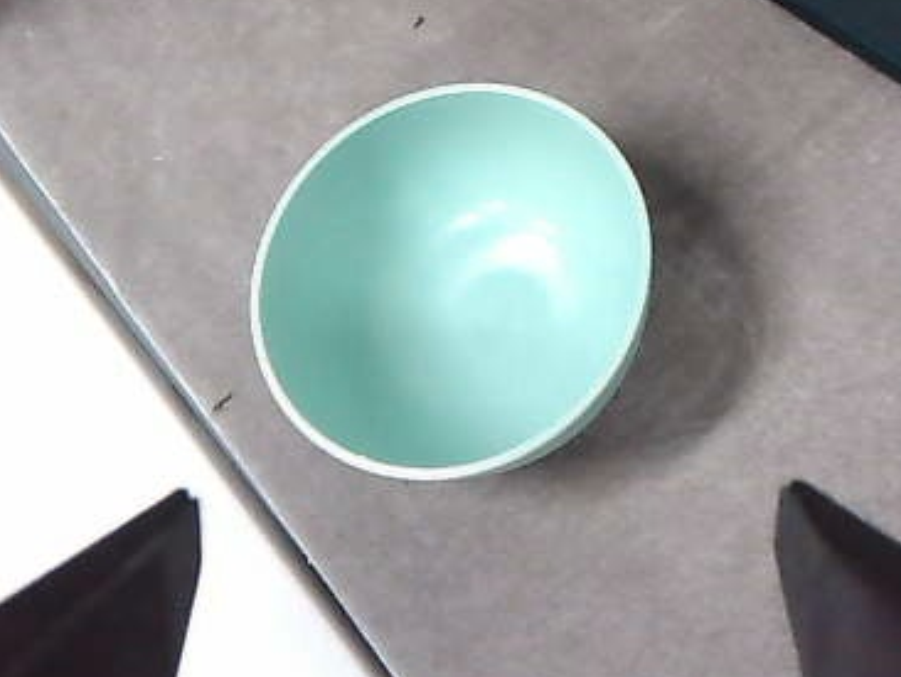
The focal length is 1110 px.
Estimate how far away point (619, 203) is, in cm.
31.5
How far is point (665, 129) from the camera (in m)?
0.373
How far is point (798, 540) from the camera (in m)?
0.113
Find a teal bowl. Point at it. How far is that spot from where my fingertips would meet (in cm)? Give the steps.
Where the fingertips would meet: pixel (496, 521), depth ~ 12.3 cm
Teal bowl: pixel (449, 296), depth ~ 36.7 cm
Ahead = object depth - fingertip depth = 36.7 - 12.3 = 24.4 cm
Right of the fingertips ~ -1.4 cm
Down from the fingertips ~ -1.6 cm
Total distance = sqrt(ahead**2 + right**2 + down**2) = sqrt(24.4**2 + (-1.4)**2 + (-1.6)**2) = 24.5 cm
